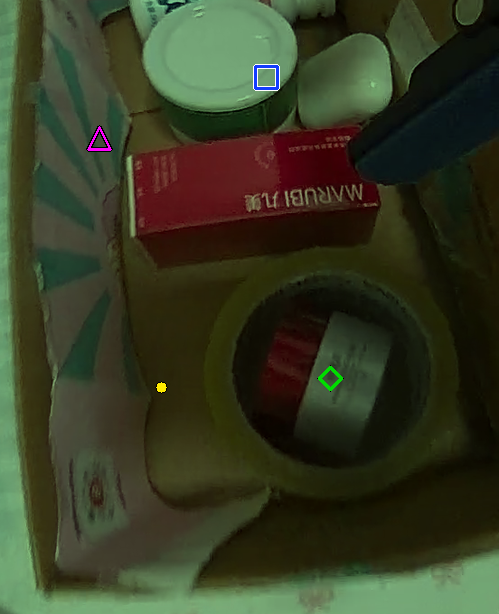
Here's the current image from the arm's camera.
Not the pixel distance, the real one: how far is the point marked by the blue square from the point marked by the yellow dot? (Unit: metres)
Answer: 0.146
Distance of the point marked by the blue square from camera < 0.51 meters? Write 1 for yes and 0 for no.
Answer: 1
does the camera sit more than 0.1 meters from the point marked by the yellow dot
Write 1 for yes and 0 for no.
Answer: 1
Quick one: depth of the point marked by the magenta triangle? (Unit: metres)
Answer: 0.244
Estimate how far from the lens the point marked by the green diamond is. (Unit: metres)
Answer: 0.191
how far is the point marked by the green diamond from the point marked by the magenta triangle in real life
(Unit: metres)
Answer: 0.151
